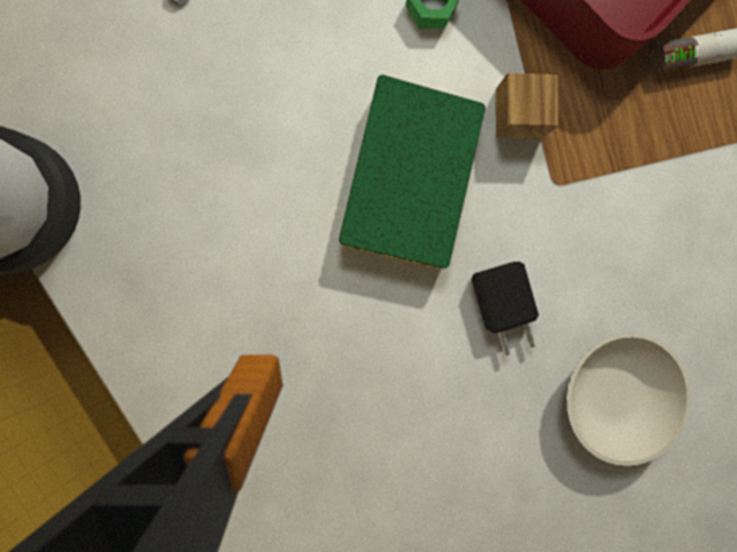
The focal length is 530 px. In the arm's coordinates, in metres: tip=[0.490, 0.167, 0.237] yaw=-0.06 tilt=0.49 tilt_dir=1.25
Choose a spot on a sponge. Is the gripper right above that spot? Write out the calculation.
Sponge: pixel (412, 173)
Spot straight below the gripper: (414, 296)
Error right in the image ≈ -0.005 m
Error up in the image ≈ 0.081 m
Image right, in the arm's axes = (cos(yaw), sin(yaw)) = (cos(-0.06), sin(-0.06)) = (0.998, -0.060)
Image up, in the arm's axes = (-sin(yaw), cos(yaw)) = (0.060, 0.998)
Move = error right × image right + error up × image up = -0.005 × (0.998, -0.060) + 0.081 × (0.060, 0.998) = (0.000, 0.081) m
New position = tip + move = (0.490, 0.167) + (0.000, 0.081) = (0.490, 0.248) m
Distance to move = √(0.000² + 0.081²) = 0.081 m
Lined up (within 0.02 m)? 0.081 ≥ 0.02, so no
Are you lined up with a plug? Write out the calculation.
Plug: pixel (505, 300)
Spot straight below the gripper: (414, 296)
Error right in the image ≈ 0.060 m
Error up in the image ≈ -0.002 m
Image right, in the arm's axes = (cos(yaw), sin(yaw)) = (cos(-0.06), sin(-0.06)) = (0.998, -0.060)
Image up, in the arm's axes = (-sin(yaw), cos(yaw)) = (0.060, 0.998)
Move = error right × image right + error up × image up = 0.060 × (0.998, -0.060) + (-0.002) × (0.060, 0.998) = (0.060, -0.006) m
New position = tip + move = (0.490, 0.167) + (0.060, -0.006) = (0.550, 0.161) m
Distance to move = √(0.060² + (-0.006)²) = 0.060 m
Lined up (within 0.02 m)? 0.060 ≥ 0.02, so no
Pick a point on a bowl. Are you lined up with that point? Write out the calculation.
Bowl: pixel (629, 398)
Spot straight below the gripper: (414, 296)
Error right in the image ≈ 0.159 m
Error up in the image ≈ -0.076 m
Image right, in the arm's axes = (cos(yaw), sin(yaw)) = (cos(-0.06), sin(-0.06)) = (0.998, -0.060)
Image up, in the arm's axes = (-sin(yaw), cos(yaw)) = (0.060, 0.998)
Move = error right × image right + error up × image up = 0.159 × (0.998, -0.060) + (-0.076) × (0.060, 0.998) = (0.154, -0.085) m
New position = tip + move = (0.490, 0.167) + (0.154, -0.085) = (0.644, 0.082) m
Distance to move = √(0.154² + (-0.085)²) = 0.176 m
Lined up (within 0.02 m)? 0.176 ≥ 0.02, so no
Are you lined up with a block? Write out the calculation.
Block: pixel (527, 106)
Spot straight below the gripper: (414, 296)
Error right in the image ≈ 0.070 m
Error up in the image ≈ 0.126 m
Image right, in the arm's axes = (cos(yaw), sin(yaw)) = (cos(-0.06), sin(-0.06)) = (0.998, -0.060)
Image up, in the arm's axes = (-sin(yaw), cos(yaw)) = (0.060, 0.998)
Move = error right × image right + error up × image up = 0.070 × (0.998, -0.060) + 0.126 × (0.060, 0.998) = (0.077, 0.122) m
New position = tip + move = (0.490, 0.167) + (0.077, 0.122) = (0.567, 0.289) m
Distance to move = √(0.077² + 0.122²) = 0.144 m
Lined up (within 0.02 m)? 0.144 ≥ 0.02, so no
